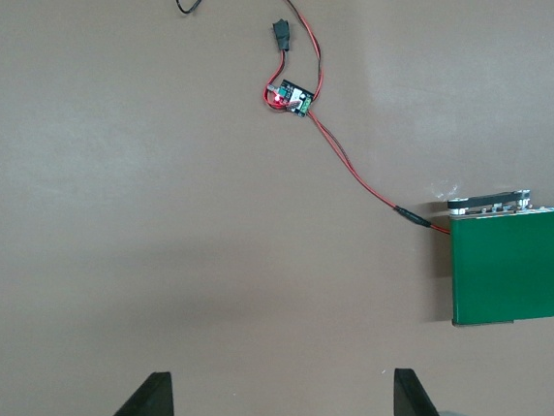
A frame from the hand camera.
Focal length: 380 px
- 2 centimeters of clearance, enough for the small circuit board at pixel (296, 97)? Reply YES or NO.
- NO
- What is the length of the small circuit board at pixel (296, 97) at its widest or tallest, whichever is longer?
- Roughly 4.9 centimeters.
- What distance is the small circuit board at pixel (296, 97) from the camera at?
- Around 52.6 centimeters.
